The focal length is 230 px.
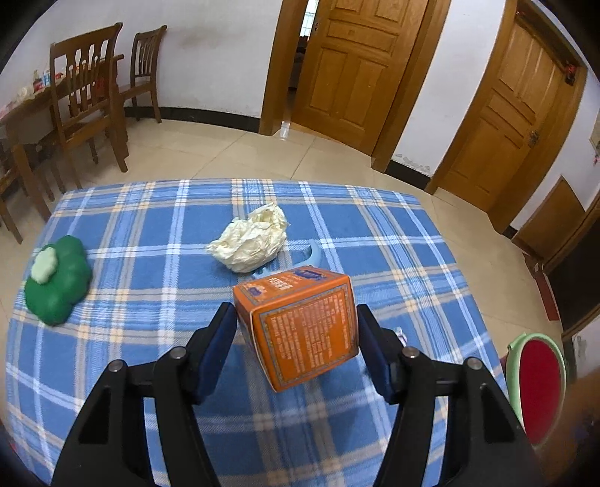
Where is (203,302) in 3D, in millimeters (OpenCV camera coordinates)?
(-75, 43, 170)

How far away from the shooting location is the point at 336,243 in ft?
0.78

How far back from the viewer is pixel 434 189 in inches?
59.42

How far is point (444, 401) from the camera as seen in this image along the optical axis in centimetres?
14.1

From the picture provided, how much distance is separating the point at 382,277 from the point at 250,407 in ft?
0.55

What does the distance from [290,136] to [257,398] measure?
177.4cm

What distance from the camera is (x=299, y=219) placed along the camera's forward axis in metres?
0.25

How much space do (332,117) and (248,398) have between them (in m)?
1.90

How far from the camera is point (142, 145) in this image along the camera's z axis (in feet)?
4.18

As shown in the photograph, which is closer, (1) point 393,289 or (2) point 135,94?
(1) point 393,289

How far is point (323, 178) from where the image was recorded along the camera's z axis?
1325mm

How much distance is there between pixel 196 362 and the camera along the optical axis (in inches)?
2.73

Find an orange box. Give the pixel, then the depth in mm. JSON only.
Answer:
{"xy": [300, 330], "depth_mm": 91}

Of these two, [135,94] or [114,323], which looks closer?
[114,323]

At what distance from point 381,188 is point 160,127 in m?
1.79

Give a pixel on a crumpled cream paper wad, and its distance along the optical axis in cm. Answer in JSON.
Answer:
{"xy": [249, 240], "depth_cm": 16.2}

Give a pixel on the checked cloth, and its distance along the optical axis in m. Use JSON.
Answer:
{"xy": [150, 225], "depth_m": 0.206}

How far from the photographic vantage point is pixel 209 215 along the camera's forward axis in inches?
9.01

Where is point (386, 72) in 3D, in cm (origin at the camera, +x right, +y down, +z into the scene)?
(62.3, -122.1, 117.4)

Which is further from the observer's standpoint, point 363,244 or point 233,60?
point 233,60
